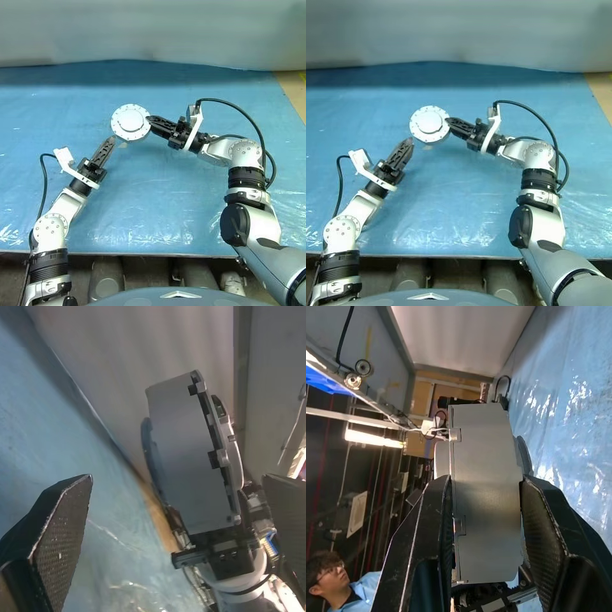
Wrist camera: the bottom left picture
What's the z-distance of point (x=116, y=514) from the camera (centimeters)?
around 42.9 centimeters
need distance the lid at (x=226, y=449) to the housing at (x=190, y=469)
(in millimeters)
around 17 millimeters
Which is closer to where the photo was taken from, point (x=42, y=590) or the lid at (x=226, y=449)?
point (x=42, y=590)
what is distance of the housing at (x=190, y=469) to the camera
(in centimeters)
around 10.9 centimeters
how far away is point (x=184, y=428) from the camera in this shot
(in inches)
around 4.2 inches
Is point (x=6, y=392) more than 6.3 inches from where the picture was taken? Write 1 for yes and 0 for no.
1
